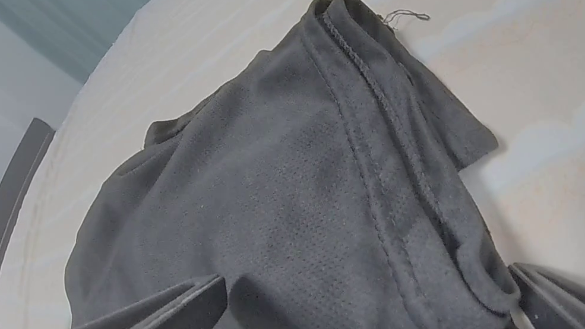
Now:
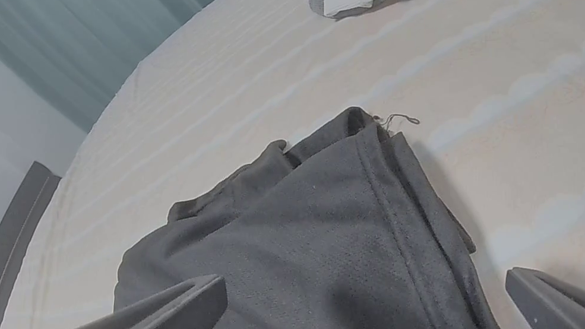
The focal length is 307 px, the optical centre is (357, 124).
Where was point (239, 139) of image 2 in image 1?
[228, 59]
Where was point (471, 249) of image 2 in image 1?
[496, 150]
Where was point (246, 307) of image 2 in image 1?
[210, 222]
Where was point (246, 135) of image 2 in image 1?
[236, 54]
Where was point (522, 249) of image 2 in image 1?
[561, 150]
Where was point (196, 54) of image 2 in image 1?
out of view
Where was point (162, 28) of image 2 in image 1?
out of view
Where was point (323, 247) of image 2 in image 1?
[306, 145]
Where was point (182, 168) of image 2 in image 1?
[169, 97]
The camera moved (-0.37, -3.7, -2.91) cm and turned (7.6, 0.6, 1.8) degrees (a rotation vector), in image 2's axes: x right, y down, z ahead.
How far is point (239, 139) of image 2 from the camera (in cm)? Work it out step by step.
In image 1: (228, 59)
Lens distortion: too large to triangulate
Estimated depth ~ 31.2 cm
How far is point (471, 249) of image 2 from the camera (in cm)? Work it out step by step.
In image 1: (496, 150)
Lens distortion: too large to triangulate
Estimated depth ~ 13.4 cm
